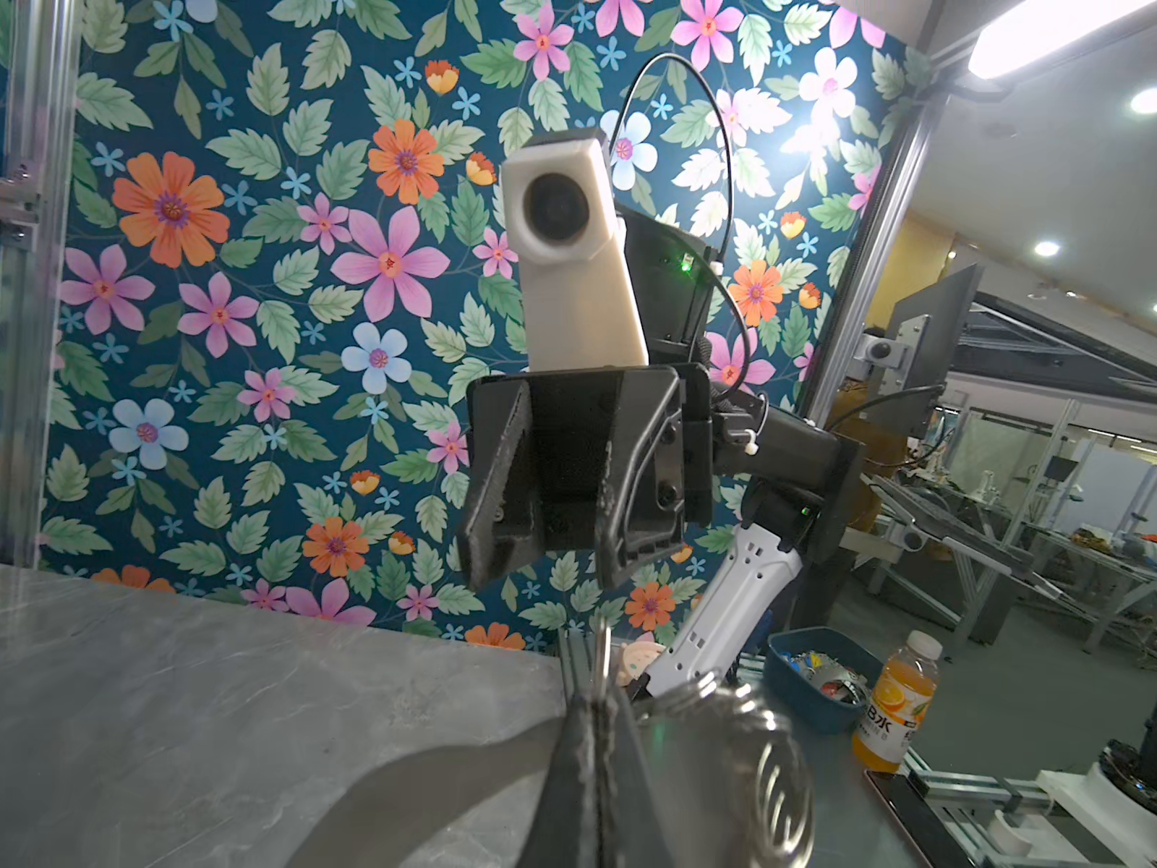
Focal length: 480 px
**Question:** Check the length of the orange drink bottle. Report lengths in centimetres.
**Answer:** My estimate is 20.6 cm.

